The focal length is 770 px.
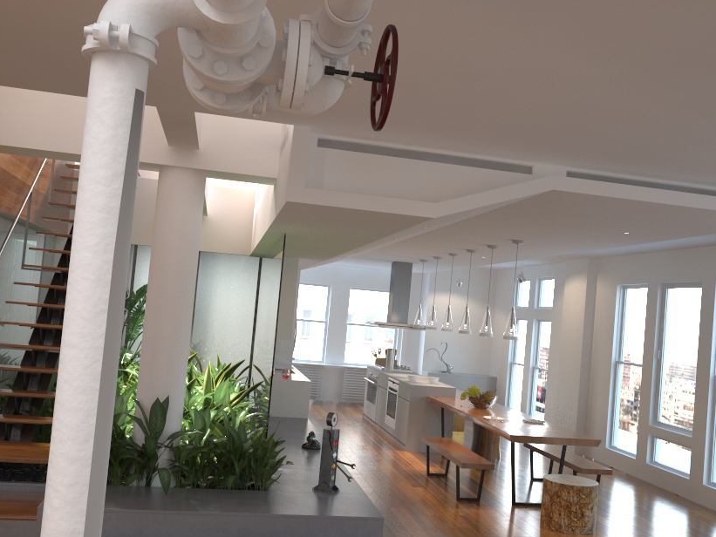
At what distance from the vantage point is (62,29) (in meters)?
3.18

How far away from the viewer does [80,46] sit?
339 centimetres

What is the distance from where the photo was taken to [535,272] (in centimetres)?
1274

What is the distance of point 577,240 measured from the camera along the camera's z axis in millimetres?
7175

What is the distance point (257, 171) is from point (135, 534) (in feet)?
8.27

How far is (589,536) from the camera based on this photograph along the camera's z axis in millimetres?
6279

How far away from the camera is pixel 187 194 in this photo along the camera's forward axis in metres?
5.46

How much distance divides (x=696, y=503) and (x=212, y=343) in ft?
19.1

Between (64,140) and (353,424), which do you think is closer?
(64,140)

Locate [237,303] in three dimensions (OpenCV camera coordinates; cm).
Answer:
(-151, 45, 979)

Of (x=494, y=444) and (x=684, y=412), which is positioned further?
(x=494, y=444)

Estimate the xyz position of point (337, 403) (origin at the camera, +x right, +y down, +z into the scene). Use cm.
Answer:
(-37, 247, 1417)

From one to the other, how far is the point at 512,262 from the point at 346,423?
3.72 m

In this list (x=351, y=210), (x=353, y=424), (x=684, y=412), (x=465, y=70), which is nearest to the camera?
(x=465, y=70)

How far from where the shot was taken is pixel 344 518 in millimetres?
4912

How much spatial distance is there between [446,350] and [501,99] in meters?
11.0

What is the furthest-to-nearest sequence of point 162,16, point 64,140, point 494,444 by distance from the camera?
1. point 494,444
2. point 64,140
3. point 162,16

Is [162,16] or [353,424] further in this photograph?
[353,424]

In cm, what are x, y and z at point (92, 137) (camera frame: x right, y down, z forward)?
(-50, -25, 147)

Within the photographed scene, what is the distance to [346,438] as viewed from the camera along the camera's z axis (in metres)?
10.2

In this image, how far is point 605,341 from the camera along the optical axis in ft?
33.4

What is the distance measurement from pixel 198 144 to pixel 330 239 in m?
1.63

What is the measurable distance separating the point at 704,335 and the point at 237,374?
5482mm
